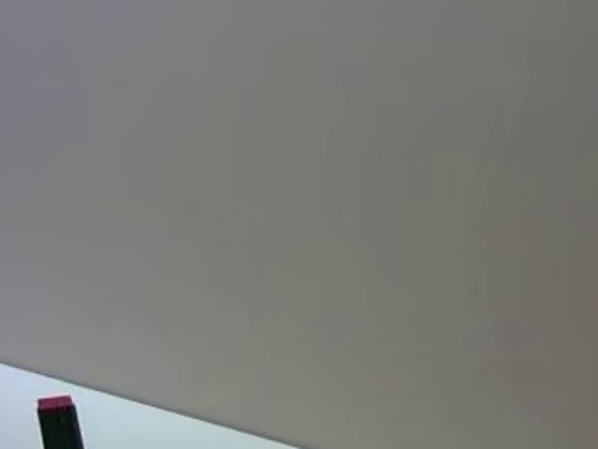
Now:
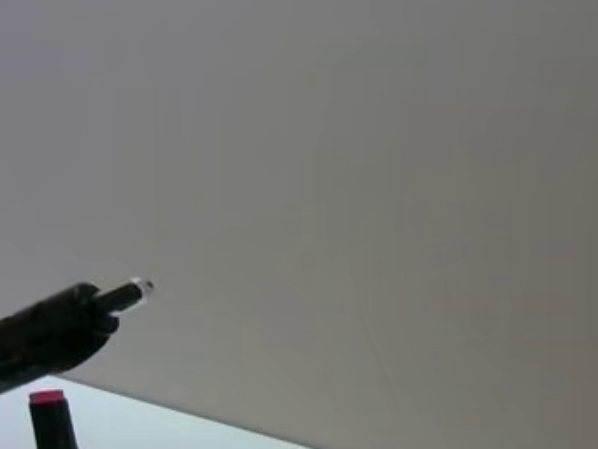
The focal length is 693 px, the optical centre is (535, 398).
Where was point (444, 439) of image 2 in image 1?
[448, 443]
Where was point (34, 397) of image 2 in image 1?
[42, 402]
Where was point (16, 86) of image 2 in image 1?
[22, 90]
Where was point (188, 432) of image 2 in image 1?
[192, 436]
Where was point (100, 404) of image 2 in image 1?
[102, 407]
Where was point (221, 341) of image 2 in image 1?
[225, 345]
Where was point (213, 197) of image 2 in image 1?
[218, 201]
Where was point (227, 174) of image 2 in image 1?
[232, 178]
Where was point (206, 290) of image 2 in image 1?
[210, 294]
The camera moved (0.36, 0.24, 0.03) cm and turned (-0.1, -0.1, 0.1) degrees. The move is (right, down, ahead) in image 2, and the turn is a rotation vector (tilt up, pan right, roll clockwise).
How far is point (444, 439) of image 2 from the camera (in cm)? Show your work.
Same point in image 1: (448, 443)
Lens distortion: small
With the camera's turn undone = (448, 443) rotated by (0.1, 0.1, -0.1) degrees = (449, 442)
Disparity in x = 449 - 444 = 5 px, too small to triangulate
Depth: about 53.5 cm
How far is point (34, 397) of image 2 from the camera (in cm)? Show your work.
Same point in image 1: (42, 402)
Lens distortion: too large to triangulate
Depth: about 31.2 cm
